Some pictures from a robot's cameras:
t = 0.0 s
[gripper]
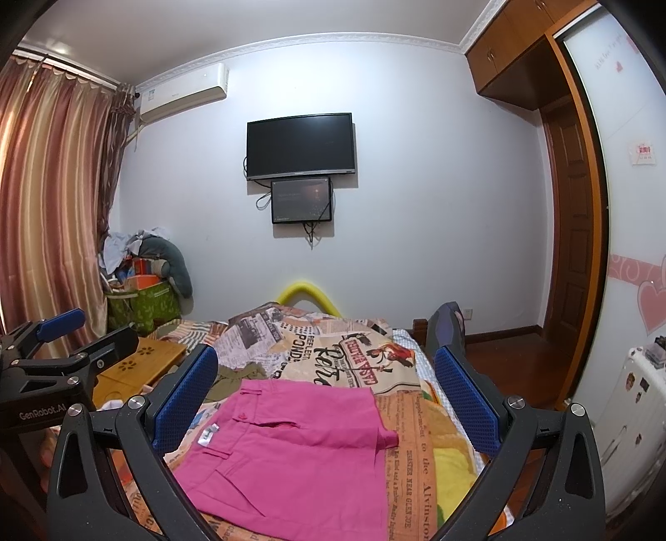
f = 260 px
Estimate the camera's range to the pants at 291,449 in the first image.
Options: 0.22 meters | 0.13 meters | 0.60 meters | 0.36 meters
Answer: 0.36 meters
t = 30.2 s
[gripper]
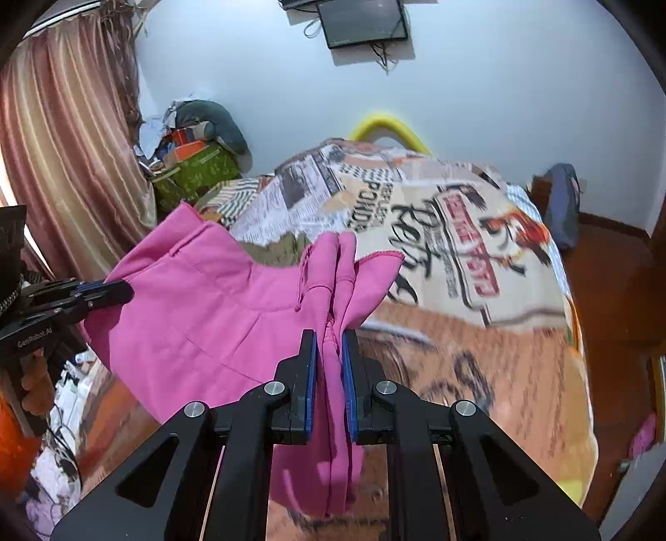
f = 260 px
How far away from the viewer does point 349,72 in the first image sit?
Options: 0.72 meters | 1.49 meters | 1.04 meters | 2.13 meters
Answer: 1.49 meters
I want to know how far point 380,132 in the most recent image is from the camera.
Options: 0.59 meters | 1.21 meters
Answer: 1.21 meters
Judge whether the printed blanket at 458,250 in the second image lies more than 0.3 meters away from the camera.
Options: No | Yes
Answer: Yes
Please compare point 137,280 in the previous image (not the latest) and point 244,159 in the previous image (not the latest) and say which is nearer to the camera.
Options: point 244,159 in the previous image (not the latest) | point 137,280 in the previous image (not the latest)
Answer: point 137,280 in the previous image (not the latest)
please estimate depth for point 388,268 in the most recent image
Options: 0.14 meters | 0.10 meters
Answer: 0.14 meters
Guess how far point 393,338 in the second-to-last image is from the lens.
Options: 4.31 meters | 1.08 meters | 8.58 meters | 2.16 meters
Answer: 1.08 meters
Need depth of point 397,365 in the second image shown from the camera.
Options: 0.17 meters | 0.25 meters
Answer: 0.25 meters
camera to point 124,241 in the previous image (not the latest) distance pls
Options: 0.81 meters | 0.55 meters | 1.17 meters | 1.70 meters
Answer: 1.70 meters
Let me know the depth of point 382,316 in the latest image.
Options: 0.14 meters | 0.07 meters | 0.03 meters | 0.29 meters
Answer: 0.29 meters
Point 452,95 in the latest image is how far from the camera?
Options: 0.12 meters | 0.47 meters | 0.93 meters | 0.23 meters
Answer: 0.93 meters
